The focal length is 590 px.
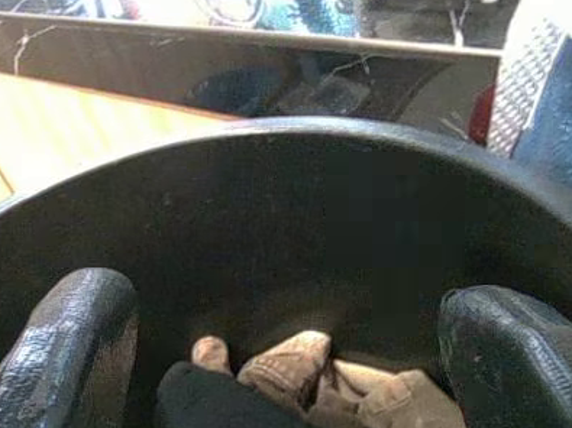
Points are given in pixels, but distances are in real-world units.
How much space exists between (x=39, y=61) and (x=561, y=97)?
748mm

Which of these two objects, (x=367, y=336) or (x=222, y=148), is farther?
(x=367, y=336)

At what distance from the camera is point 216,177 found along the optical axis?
0.258 metres

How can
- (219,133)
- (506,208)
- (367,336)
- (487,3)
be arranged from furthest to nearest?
(487,3) → (367,336) → (219,133) → (506,208)

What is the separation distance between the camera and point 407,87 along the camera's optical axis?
455mm

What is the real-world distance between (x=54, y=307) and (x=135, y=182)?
0.188m

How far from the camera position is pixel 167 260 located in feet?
0.956

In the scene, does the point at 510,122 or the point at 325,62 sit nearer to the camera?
the point at 510,122

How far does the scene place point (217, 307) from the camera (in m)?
0.313

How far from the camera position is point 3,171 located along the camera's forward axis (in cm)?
115.4

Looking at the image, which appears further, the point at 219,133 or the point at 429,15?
the point at 429,15

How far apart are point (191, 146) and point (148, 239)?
0.058 m

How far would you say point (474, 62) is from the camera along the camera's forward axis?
0.415 meters

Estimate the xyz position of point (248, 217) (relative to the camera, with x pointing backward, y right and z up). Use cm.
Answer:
(-27.1, -1.8, -0.2)

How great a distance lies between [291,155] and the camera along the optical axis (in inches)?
9.51

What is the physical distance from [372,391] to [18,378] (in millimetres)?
265

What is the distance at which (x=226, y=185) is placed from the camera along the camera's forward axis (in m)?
0.261

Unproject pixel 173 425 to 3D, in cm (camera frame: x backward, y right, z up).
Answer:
(-27.9, -5.6, -10.5)

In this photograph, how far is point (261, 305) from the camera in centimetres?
31.0

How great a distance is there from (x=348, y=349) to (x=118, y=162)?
0.155 meters

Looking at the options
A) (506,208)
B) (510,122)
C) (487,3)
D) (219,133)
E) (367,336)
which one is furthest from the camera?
(487,3)

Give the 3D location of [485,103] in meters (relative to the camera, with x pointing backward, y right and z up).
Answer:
(-0.424, 0.138, 0.077)

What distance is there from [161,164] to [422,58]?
0.251 m
